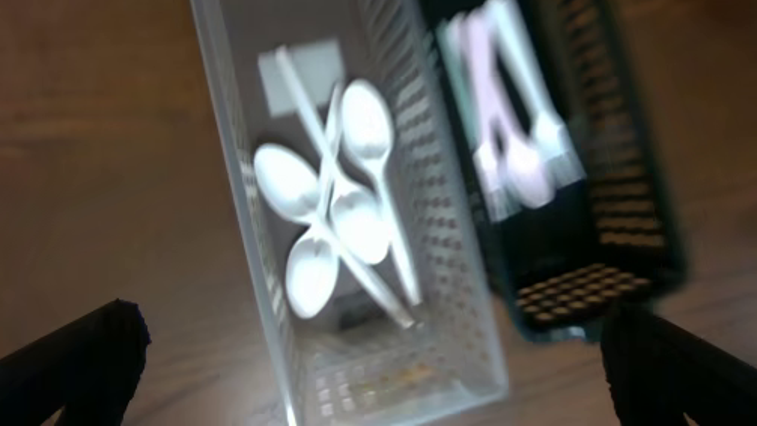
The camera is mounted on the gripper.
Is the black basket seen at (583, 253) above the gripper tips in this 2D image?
yes
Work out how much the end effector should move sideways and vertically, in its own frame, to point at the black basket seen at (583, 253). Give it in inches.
6.6 in to the right, then 6.4 in down
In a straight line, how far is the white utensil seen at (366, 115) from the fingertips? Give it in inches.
10.7 in
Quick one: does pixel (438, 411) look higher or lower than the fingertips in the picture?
lower
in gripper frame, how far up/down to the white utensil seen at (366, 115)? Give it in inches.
2.3 in down
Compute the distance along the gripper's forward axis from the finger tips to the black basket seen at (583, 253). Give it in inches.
9.3 in
